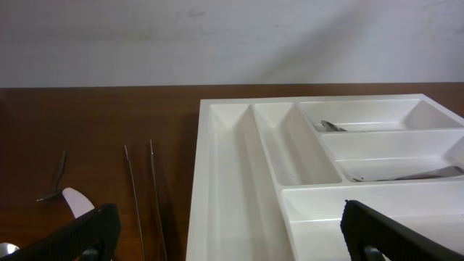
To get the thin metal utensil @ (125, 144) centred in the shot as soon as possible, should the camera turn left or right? left
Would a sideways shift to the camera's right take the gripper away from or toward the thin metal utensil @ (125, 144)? away from
